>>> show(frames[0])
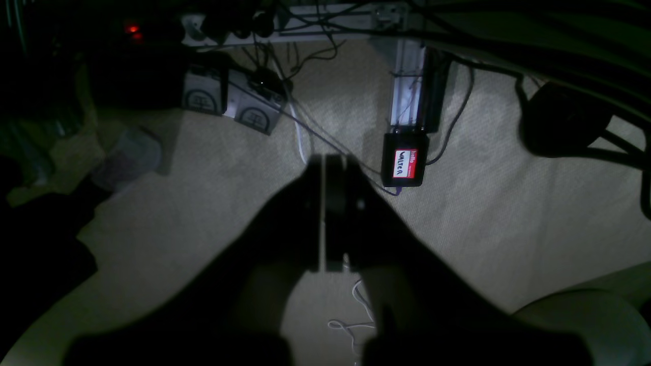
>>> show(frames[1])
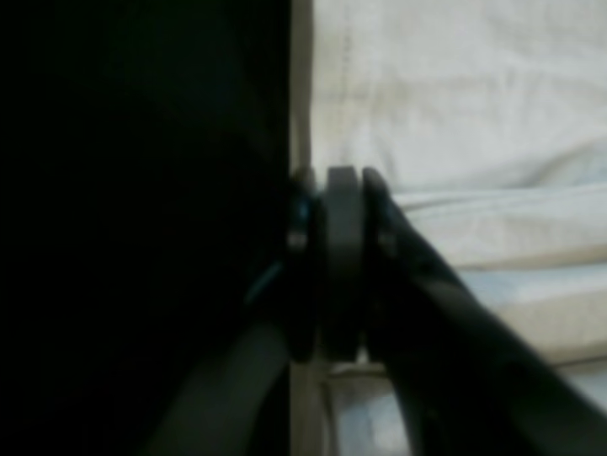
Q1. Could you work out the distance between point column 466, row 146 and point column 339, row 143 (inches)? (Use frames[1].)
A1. 1.5 in.

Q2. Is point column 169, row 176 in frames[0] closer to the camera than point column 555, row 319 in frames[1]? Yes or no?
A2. No.

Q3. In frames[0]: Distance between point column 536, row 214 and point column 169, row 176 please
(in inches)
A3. 37.5 in.

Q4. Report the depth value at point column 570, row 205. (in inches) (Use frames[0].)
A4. 28.2 in.

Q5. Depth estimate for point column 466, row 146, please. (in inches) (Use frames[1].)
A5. 5.3 in.

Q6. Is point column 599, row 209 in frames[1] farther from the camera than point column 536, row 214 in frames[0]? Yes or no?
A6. No.

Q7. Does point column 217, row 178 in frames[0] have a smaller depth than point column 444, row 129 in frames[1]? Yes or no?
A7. No.

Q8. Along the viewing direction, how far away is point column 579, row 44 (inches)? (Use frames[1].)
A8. 5.5 in.

